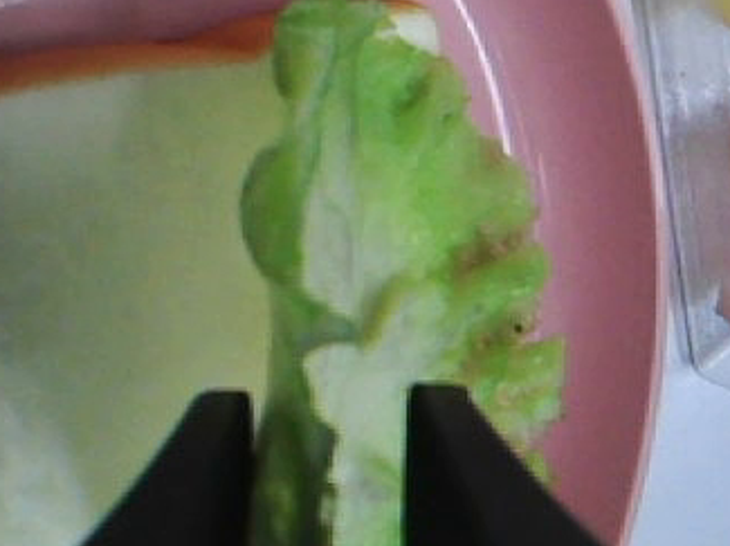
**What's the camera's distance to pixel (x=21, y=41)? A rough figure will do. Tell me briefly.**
Pixel (x=21, y=41) has a depth from the camera of 15 cm.

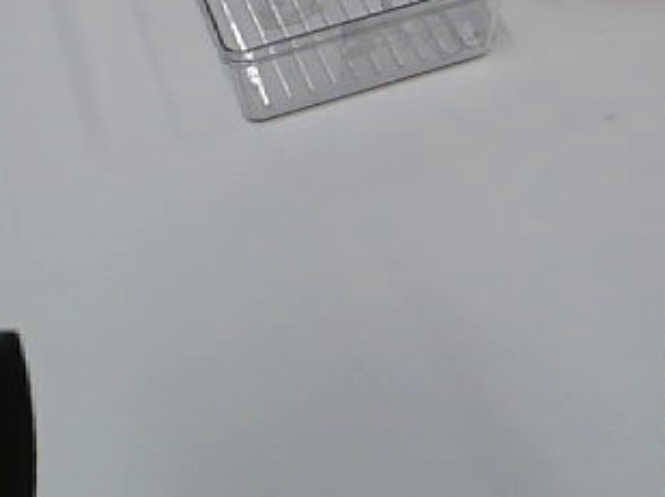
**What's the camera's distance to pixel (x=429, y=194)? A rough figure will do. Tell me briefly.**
Pixel (x=429, y=194) has a depth from the camera of 45 cm.

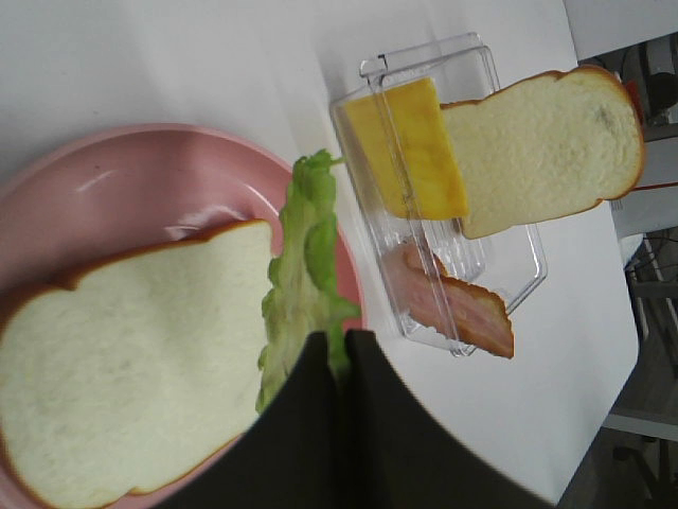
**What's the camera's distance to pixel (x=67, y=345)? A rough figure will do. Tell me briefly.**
Pixel (x=67, y=345) has a depth from the camera of 21 cm.

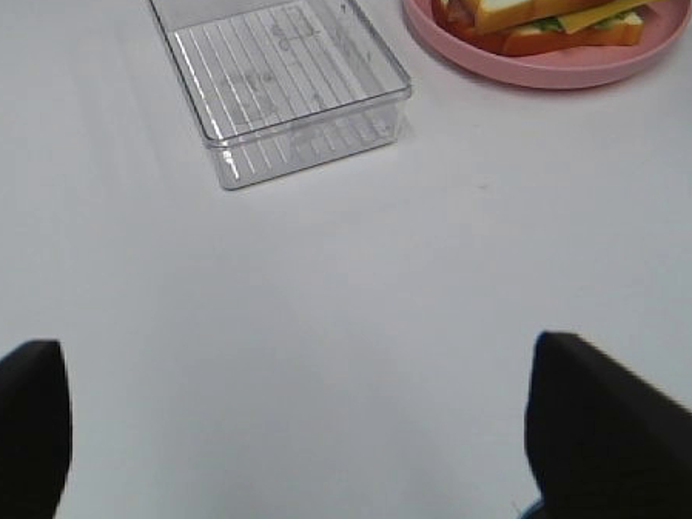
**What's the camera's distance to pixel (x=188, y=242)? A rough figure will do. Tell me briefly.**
Pixel (x=188, y=242) has a depth from the camera of 45 cm.

